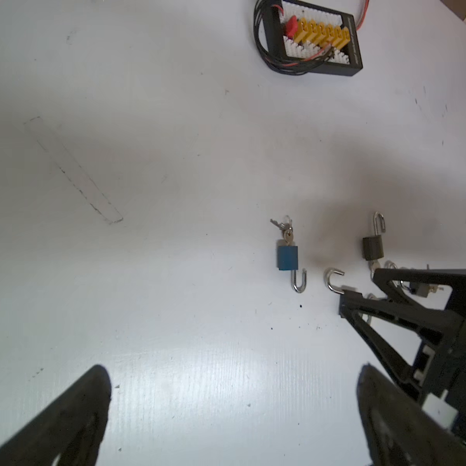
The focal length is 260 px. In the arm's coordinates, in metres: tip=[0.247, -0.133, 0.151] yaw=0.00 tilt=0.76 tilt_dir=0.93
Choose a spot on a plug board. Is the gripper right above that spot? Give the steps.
Plug board: at (314, 40)
Where the gripper would land: (149, 317)
Offset right in the image ≈ 0.170 m
Offset up in the image ≈ 0.283 m
Image right, in the arm's axes = (cos(yaw), sin(yaw)) = (cos(0.00), sin(0.00)) = (1.000, 0.000)
Image up, in the arm's axes = (-sin(yaw), cos(yaw)) = (0.000, 1.000)
Move = offset right × image right + offset up × image up = 0.170 × (1.000, 0.000) + 0.283 × (0.000, 1.000) = (0.170, 0.283) m
Goal = tip + move = (0.247, -0.133) + (0.170, 0.283) = (0.417, 0.150) m
Length of the move = √(0.170² + 0.283²) = 0.330 m
Lined up (within 0.02 m)? 0.330 ≥ 0.02, so no
